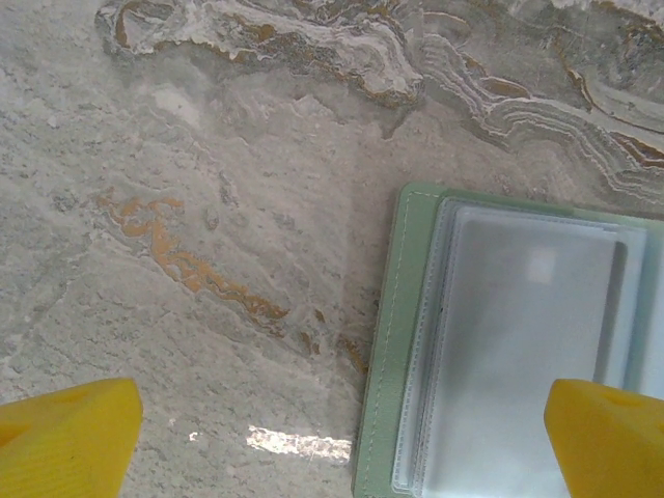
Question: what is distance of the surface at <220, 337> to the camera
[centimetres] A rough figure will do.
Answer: Roughly 13 centimetres from the viewpoint.

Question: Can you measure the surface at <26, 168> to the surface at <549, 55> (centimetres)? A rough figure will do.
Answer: Just about 17 centimetres.

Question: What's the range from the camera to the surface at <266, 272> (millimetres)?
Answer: 133 millimetres, roughly.

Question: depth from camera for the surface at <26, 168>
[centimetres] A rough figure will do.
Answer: Estimated at 13 centimetres.

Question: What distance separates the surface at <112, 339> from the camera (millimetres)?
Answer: It's 133 millimetres away.

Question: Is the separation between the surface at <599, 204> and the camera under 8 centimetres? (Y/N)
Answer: N

